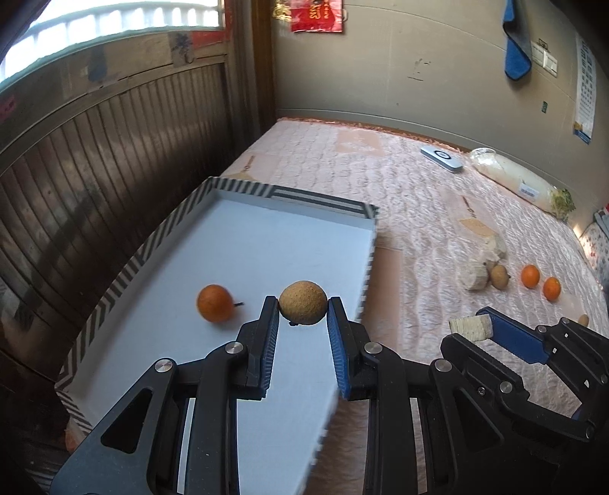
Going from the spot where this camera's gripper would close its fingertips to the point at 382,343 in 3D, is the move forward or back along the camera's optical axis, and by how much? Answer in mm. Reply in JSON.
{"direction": "forward", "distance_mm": 48}

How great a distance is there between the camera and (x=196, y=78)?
36.7 centimetres

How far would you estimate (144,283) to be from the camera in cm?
21.5

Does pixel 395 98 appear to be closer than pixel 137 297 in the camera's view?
No

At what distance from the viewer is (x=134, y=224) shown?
12.63 inches

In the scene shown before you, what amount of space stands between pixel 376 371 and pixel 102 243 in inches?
14.73

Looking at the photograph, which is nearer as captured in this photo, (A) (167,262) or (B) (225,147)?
(A) (167,262)

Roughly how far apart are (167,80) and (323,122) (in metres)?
0.396

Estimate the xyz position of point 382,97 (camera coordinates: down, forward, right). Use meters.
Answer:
(-0.489, 0.611, 0.264)

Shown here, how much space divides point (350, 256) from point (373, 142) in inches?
13.43

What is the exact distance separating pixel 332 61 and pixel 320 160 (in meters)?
0.467

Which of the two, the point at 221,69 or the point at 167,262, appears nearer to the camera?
the point at 167,262

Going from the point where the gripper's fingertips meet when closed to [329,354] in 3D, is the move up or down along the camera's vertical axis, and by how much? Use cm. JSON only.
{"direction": "down", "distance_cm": 5.0}

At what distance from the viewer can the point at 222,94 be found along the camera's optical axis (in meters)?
0.483

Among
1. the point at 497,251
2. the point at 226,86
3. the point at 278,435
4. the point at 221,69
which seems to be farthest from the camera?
the point at 226,86

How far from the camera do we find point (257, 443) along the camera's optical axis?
124 millimetres

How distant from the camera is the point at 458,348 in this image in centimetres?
9.2

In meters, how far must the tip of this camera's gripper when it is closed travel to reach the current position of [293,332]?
0.068

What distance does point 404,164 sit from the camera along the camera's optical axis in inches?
15.62

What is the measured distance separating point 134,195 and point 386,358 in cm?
40.7

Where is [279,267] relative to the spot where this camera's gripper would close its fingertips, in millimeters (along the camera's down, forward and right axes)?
(-16, 104, -21)

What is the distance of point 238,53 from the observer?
470 mm

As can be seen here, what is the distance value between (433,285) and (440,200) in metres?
0.175

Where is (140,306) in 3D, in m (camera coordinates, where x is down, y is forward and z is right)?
(0.060, 0.197, -0.167)

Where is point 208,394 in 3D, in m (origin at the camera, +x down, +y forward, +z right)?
(0.042, 0.055, -0.027)

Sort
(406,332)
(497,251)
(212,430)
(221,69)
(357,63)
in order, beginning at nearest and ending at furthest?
(212,430) → (406,332) → (497,251) → (221,69) → (357,63)

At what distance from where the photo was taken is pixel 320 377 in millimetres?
161
